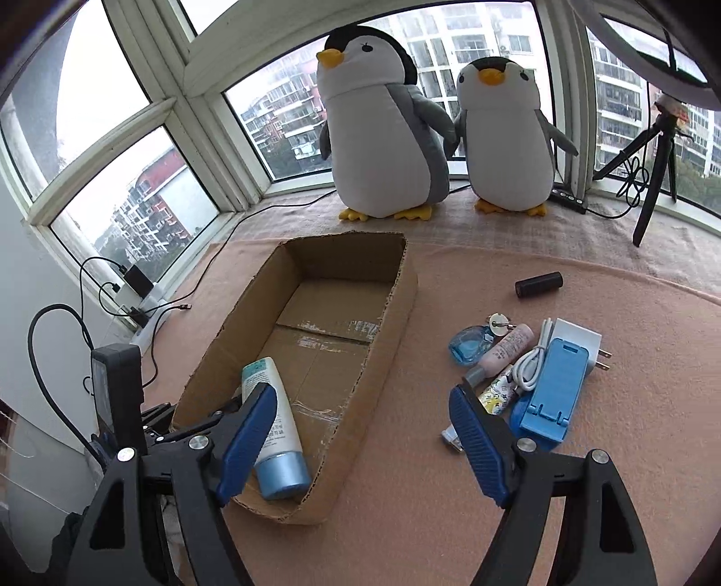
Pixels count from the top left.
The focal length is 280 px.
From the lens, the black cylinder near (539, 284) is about 23 cm away.
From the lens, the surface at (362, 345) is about 27 cm away.
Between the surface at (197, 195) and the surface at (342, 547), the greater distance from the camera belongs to the surface at (197, 195).
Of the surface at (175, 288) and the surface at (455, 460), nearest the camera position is the surface at (455, 460).
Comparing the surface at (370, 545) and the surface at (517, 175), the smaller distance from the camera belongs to the surface at (370, 545).
